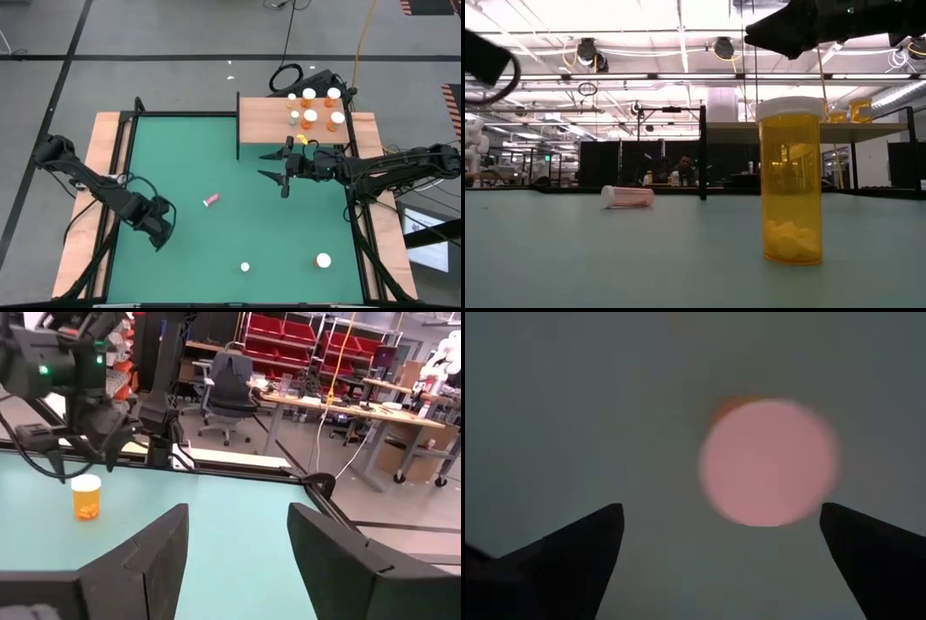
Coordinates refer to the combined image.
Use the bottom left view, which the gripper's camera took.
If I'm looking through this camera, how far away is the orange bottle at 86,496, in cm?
45.1 cm
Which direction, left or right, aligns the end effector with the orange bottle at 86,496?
left
